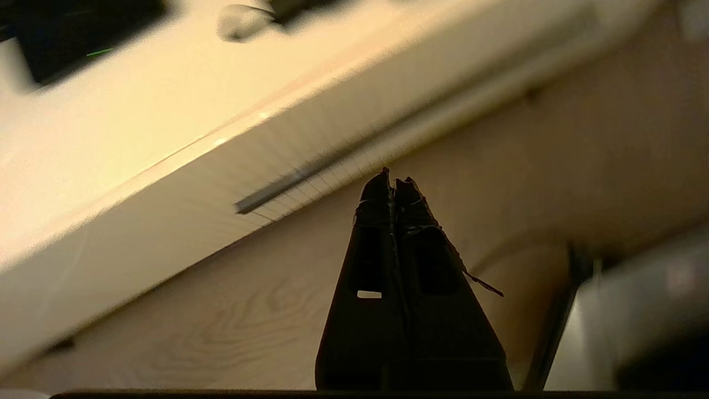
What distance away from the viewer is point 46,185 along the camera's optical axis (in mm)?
547

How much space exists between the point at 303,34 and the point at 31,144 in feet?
1.517

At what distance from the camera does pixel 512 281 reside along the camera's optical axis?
886 mm

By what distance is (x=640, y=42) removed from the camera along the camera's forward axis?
1.001 metres

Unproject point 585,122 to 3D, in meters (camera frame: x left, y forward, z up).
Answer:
(-0.623, 0.967, 0.207)

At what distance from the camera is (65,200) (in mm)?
538

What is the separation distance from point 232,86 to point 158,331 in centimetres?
84.1

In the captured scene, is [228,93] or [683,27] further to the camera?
[683,27]

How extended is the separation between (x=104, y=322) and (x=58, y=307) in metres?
0.346

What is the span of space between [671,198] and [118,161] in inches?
46.15

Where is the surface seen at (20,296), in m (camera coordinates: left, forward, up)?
(0.625, 0.670, -0.183)

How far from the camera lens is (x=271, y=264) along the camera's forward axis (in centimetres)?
101.8

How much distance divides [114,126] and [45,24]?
23.3 centimetres

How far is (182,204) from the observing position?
0.651m

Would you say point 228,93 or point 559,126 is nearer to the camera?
point 228,93

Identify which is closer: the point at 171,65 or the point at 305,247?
the point at 171,65

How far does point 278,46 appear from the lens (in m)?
0.516

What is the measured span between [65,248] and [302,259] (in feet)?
1.739

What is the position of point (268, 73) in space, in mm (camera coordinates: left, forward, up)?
(121, 510, 177)

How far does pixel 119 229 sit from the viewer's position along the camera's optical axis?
63.9 centimetres

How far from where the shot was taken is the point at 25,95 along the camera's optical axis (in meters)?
0.598
